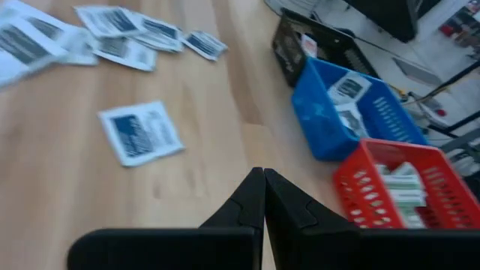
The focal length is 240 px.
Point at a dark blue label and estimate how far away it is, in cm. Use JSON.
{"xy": [132, 134], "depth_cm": 18.7}
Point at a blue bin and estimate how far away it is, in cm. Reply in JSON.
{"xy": [391, 126], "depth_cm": 32.5}
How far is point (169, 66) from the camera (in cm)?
24.8
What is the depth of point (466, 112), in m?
3.19
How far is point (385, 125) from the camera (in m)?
0.33
